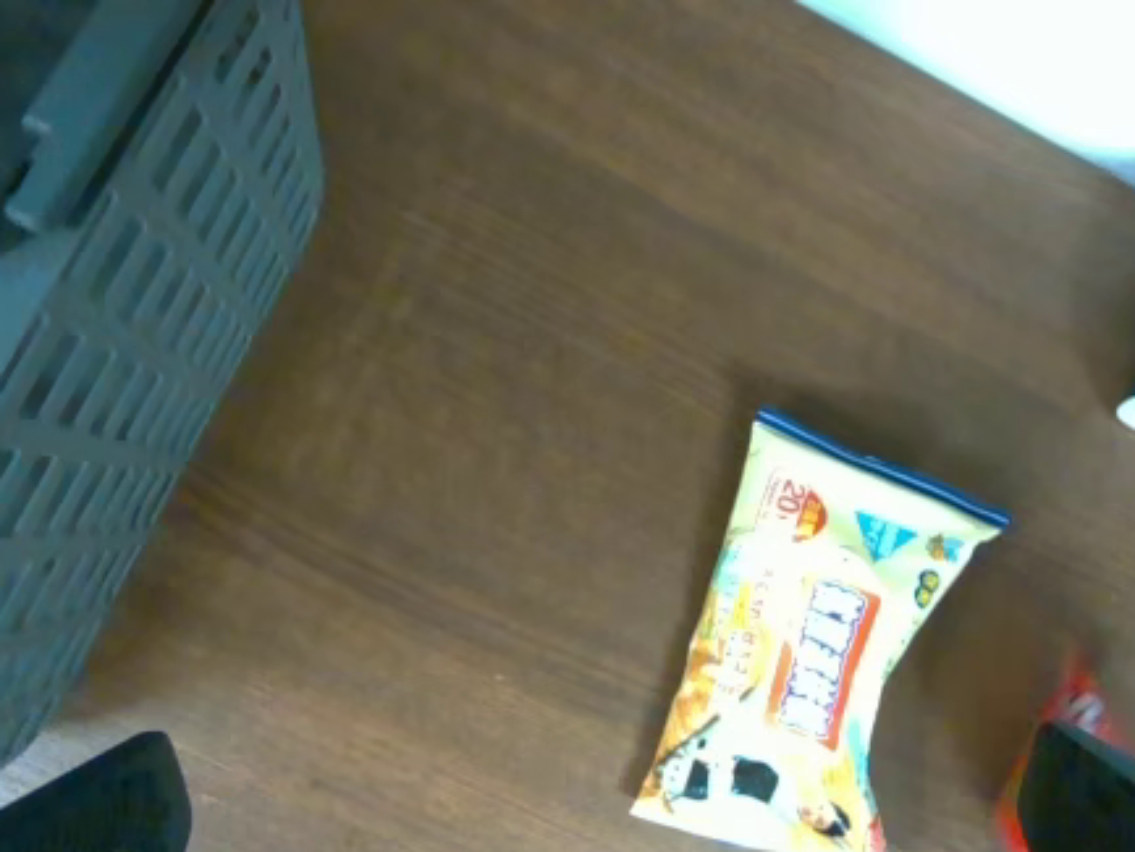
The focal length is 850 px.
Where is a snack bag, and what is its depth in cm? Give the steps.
Location: (855, 536)
Edge pixels: (762, 847), (883, 465)
Apparent span = √((883 - 762)² + (847 - 465)²) = 401 px
Physical span ≈ 20.3 cm
Distance from the camera = focal length × physical span / apparent span = 850 × 20.3 / 401 = 43.0 cm
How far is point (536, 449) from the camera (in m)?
0.46
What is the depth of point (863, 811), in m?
0.43
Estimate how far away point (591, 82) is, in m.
0.48
